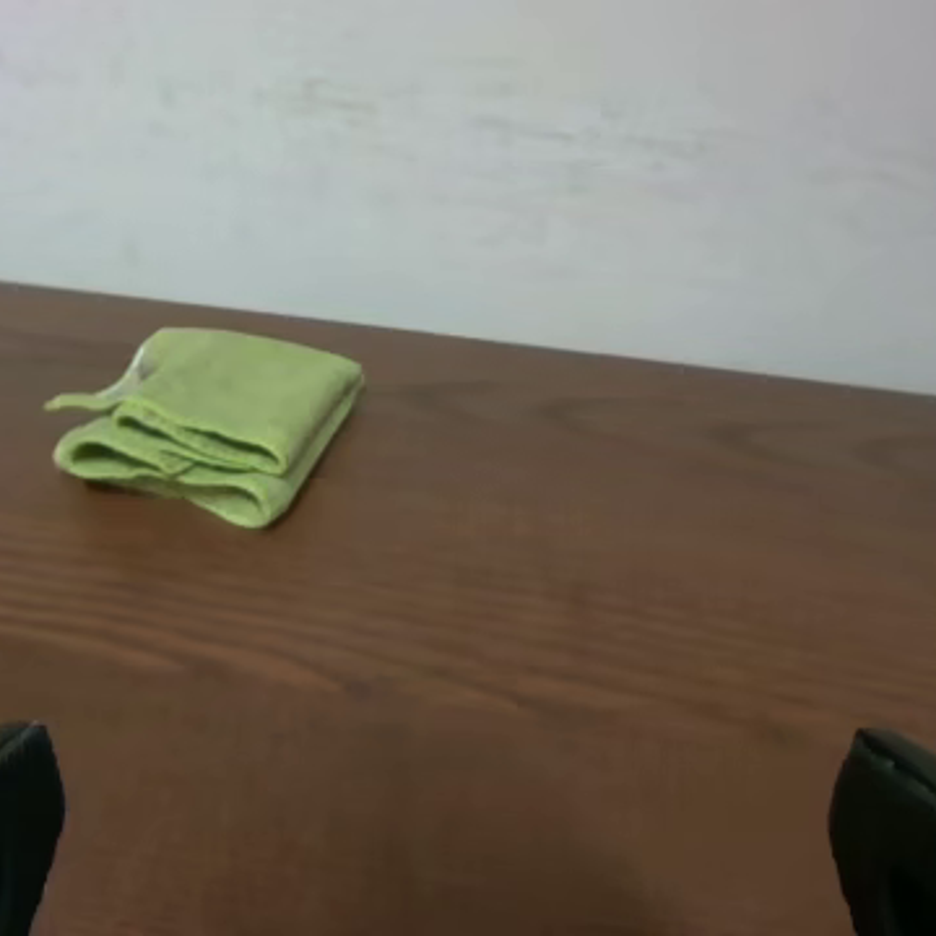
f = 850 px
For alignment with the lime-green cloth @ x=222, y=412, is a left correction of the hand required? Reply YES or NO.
YES
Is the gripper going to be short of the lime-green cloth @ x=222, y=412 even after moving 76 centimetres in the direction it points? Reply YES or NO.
NO
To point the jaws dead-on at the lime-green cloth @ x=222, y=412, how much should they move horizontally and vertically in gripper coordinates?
left 10.8 centimetres, down 8.5 centimetres
